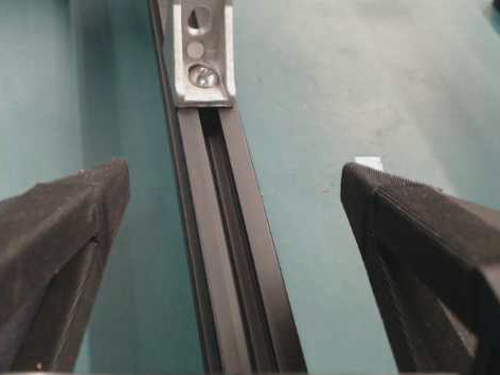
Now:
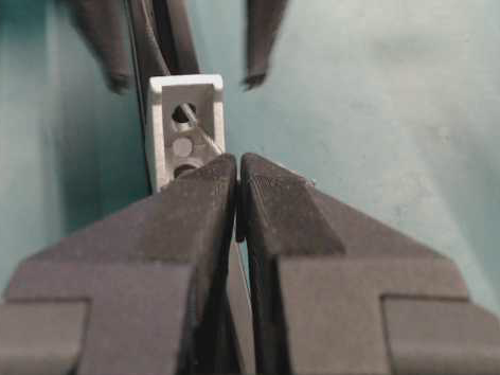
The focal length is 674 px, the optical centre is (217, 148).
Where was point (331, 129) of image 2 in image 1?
[320, 68]
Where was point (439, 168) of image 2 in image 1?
[415, 103]
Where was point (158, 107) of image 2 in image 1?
[178, 6]
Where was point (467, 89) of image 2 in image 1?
[442, 43]
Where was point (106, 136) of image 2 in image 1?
[121, 61]
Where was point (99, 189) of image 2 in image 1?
[115, 102]
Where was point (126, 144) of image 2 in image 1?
[139, 69]
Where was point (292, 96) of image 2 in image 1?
[286, 41]
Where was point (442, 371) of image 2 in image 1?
on the gripper
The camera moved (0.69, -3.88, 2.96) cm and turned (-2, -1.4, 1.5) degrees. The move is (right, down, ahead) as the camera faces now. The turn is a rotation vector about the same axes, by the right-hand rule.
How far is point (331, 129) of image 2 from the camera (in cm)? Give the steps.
In image 1: (320, 68)
Lens distortion: small
With the camera's turn undone = (320, 68) rotated by (2, 1.4, -1.5) degrees = (335, 41)
Disparity in y = 41 - 129 = -88 px
Pixels from centre = 41 - 148 = -107 px
Depth = (focal length * move down - pixels from centre * move ahead) / disparity = (674 * (-3.88) - (-107) * 2.96) / (-88) = (-2615.12 - (-316.72)) / (-88) = -2298.4 / (-88) = 26.1 cm
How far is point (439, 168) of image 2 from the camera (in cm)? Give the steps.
In image 1: (415, 103)
Lens distortion: small
With the camera's turn undone = (415, 103) rotated by (2, 1.4, -1.5) degrees = (432, 73)
Disparity in y = 73 - 168 = -95 px
Pixels from centre = 73 - 148 = -75 px
Depth = (focal length * move down - pixels from centre * move ahead) / disparity = (674 * (-3.88) - (-75) * 2.96) / (-95) = (-2615.12 - (-222)) / (-95) = -2393.12 / (-95) = 25.2 cm
